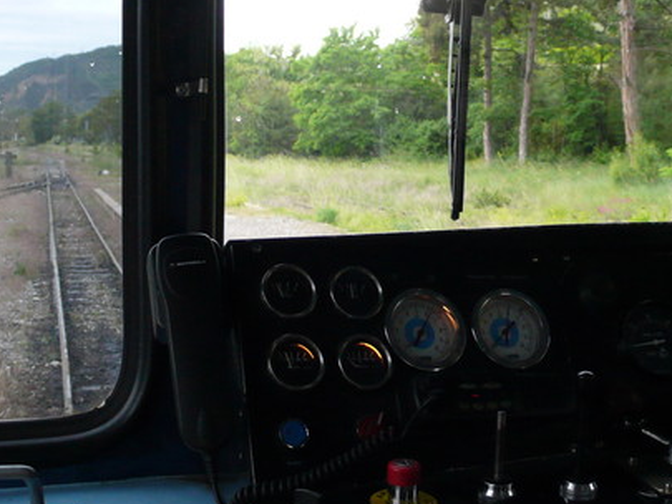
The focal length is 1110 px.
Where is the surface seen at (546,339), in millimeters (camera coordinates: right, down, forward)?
(331, 136, 1749)

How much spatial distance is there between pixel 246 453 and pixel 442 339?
35 cm

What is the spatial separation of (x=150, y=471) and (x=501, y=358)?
0.66 m

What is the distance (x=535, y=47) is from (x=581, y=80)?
108 millimetres

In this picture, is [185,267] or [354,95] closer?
[185,267]

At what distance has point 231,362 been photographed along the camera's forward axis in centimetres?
173

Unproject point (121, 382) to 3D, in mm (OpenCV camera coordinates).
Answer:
(-372, 226, 1946)

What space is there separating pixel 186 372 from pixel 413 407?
1.11 feet

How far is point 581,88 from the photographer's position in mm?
2027

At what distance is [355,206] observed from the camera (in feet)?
6.71

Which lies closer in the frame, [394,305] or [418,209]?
[394,305]

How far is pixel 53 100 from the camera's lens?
1.94m

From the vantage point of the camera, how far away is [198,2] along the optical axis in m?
1.88

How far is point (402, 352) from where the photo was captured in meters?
1.69

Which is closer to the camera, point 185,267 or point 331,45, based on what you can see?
point 185,267

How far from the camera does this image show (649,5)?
206 cm

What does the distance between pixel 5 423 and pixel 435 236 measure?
0.79 meters

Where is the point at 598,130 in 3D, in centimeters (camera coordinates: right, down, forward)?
(49, -23, 206)

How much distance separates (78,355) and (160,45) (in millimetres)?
549

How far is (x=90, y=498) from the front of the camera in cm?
185

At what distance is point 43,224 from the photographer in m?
1.96
